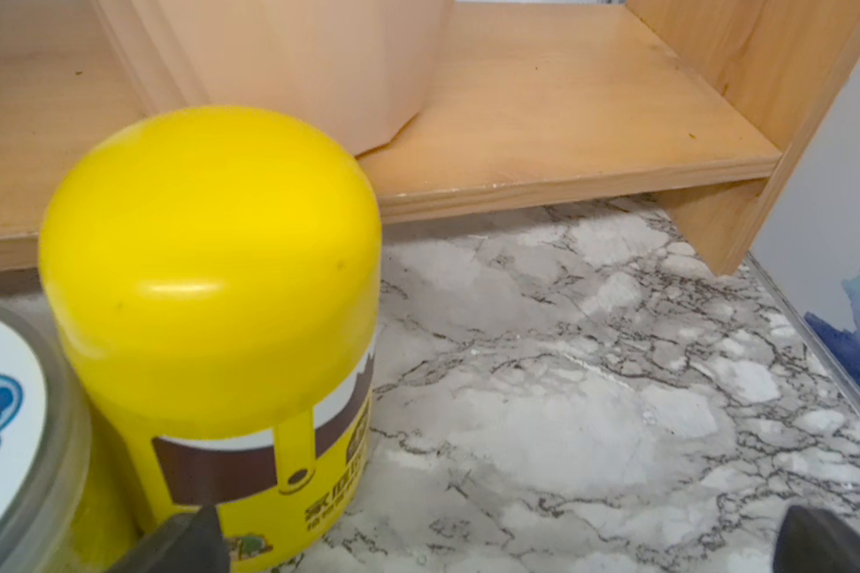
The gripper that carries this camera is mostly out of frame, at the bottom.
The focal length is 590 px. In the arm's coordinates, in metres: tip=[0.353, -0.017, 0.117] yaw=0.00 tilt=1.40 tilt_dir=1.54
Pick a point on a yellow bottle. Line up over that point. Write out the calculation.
Yellow bottle: pixel (210, 227)
Spot straight below the gripper: below the picture
Error right in the picture ≈ -0.060 m
Error up in the picture ≈ 0.050 m
Picture right, in the arm's axes = (cos(yaw), sin(yaw)) = (cos(0.00), sin(0.00)) = (1.000, 0.000)
Picture up, in the arm's axes = (-sin(yaw), cos(yaw)) = (0.000, 1.000)
Move = error right · picture right + error up · picture up = -0.060 · (1.000, 0.000) + 0.050 · (0.000, 1.000) = (-0.060, 0.050) m
Target = tip + move = (0.353, -0.017) + (-0.060, 0.050) = (0.293, 0.033) m
Length of the move = √((-0.060)² + 0.050²) = 0.078 m
Lined up already (within 0.02 m)? 0.078 ≥ 0.02, so no
